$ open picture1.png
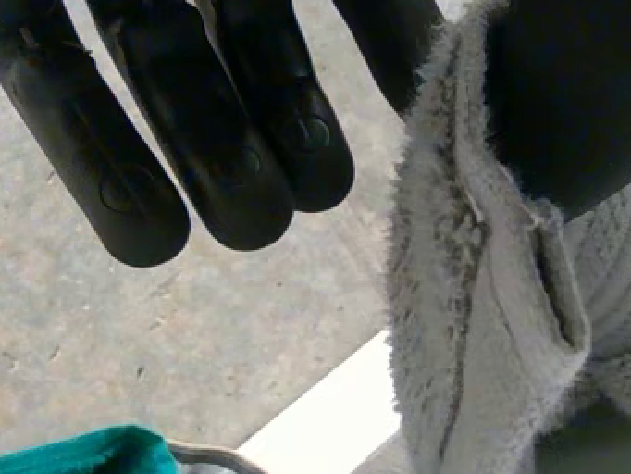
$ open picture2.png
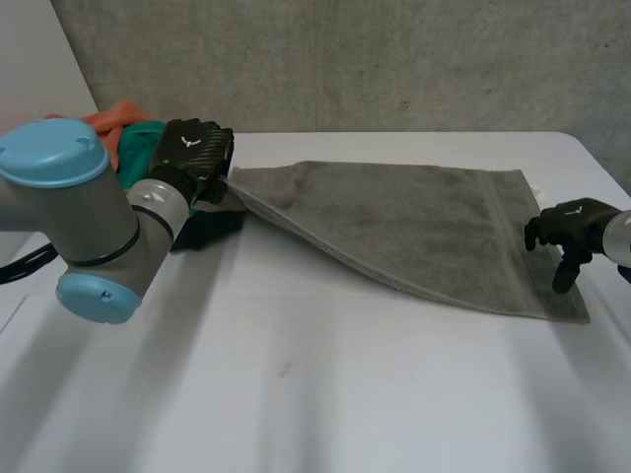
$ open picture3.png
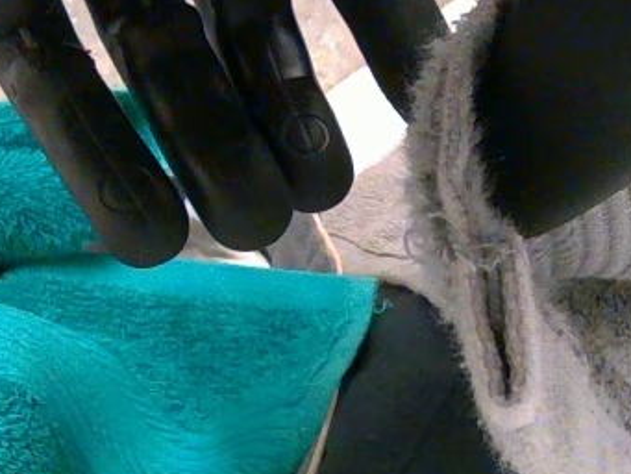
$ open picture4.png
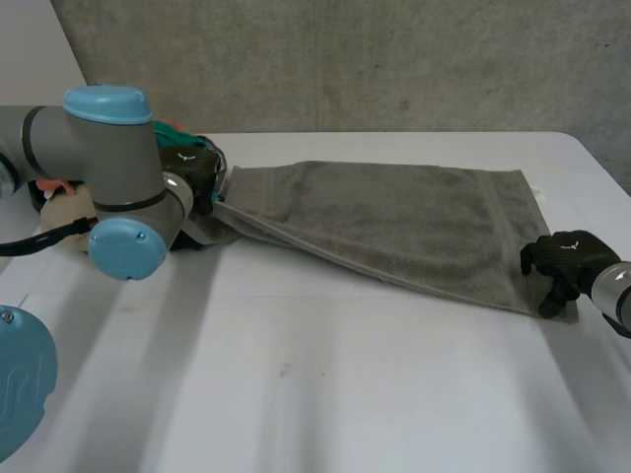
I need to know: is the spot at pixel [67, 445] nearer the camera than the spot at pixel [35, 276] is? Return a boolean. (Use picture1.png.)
true
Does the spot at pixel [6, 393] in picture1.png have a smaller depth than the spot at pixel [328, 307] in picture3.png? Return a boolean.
false
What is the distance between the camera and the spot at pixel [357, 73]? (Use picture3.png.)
0.577 meters
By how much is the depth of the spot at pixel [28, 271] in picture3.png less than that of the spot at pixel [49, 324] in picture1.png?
0.314 meters
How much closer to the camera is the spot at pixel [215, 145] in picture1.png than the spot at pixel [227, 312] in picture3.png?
0.108 meters
